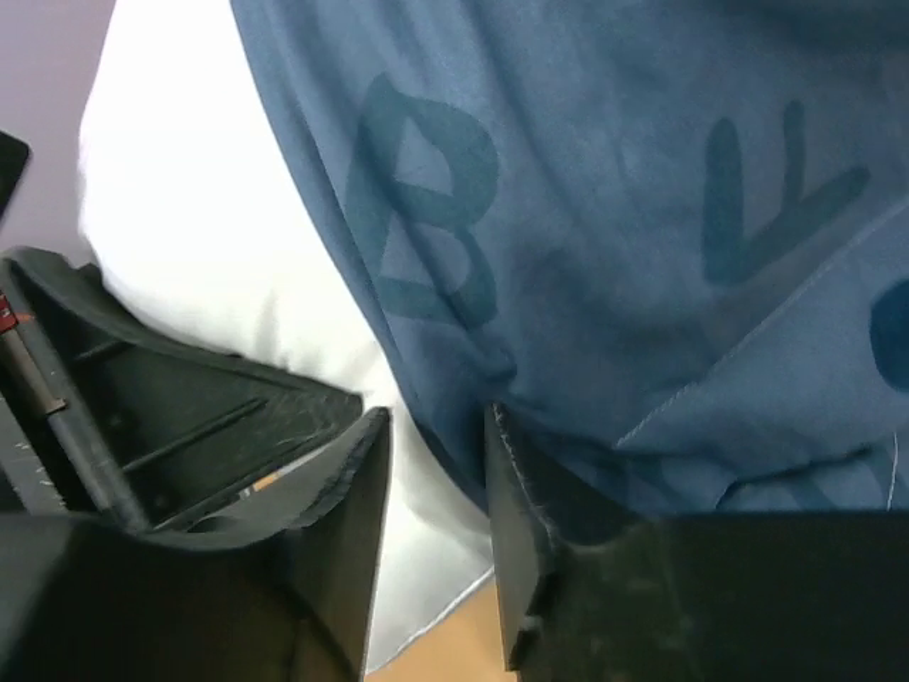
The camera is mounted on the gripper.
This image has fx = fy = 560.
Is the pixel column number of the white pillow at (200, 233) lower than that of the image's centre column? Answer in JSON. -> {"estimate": "yes"}
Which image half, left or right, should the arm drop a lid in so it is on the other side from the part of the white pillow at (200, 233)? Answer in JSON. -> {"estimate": "right"}
